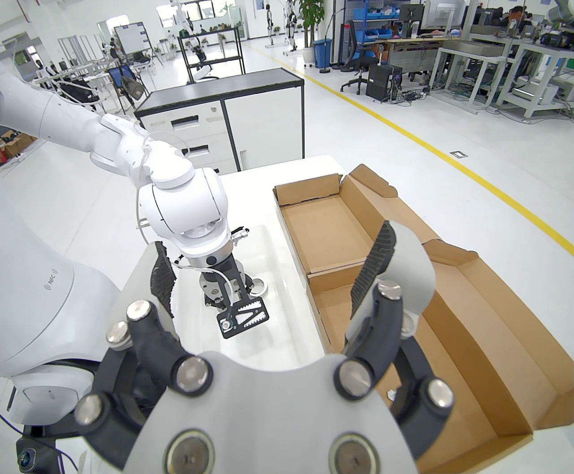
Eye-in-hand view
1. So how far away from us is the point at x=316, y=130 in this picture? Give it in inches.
104.3 inches
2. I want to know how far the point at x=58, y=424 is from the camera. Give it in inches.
14.0 inches
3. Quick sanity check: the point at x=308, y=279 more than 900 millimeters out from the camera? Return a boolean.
false
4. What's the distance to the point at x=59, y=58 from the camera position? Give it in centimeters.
431.4 centimeters
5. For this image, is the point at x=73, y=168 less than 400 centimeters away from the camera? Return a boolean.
true
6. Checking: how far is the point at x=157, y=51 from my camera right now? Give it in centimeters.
470.4 centimeters
